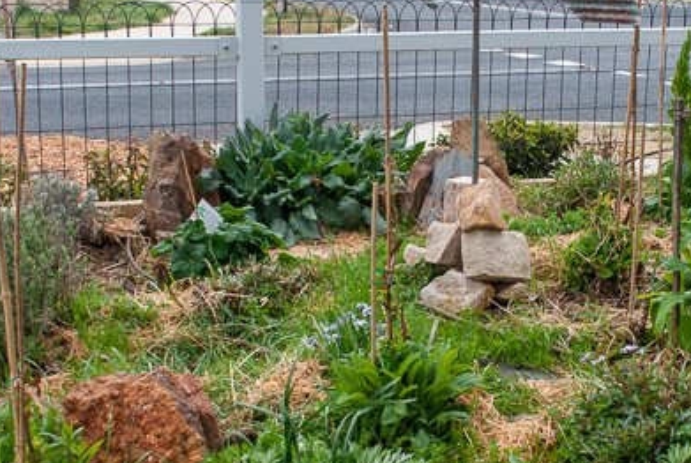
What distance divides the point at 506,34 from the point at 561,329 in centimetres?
314

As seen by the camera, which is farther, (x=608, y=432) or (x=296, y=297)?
(x=296, y=297)

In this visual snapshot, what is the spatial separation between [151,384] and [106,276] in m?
2.31

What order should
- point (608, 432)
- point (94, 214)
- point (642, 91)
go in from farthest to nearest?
point (642, 91) > point (94, 214) > point (608, 432)

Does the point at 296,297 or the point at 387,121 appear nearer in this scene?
the point at 387,121

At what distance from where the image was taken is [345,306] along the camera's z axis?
16.3 feet

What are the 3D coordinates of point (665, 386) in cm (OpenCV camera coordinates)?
(103, 50, 370)

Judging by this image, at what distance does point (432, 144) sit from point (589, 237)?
8.84 ft

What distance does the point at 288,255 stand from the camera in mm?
5567

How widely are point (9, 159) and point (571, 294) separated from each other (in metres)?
2.93

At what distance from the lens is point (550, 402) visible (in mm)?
4173

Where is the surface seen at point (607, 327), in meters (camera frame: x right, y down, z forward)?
(1.05, 0.38, 4.64)

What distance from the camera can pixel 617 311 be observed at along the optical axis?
4898 millimetres

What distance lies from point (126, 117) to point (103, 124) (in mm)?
585

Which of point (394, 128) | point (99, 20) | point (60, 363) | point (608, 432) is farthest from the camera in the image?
point (99, 20)

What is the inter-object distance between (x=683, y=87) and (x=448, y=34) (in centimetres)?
338

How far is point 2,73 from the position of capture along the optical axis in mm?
9761

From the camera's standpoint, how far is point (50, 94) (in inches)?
508

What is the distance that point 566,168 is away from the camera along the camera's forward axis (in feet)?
22.2

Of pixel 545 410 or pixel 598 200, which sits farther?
pixel 598 200

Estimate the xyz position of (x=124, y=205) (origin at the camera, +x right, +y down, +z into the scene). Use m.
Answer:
(-1.21, -0.14, 6.68)

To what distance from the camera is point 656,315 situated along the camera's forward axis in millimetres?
4264

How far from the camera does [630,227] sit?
17.4 feet
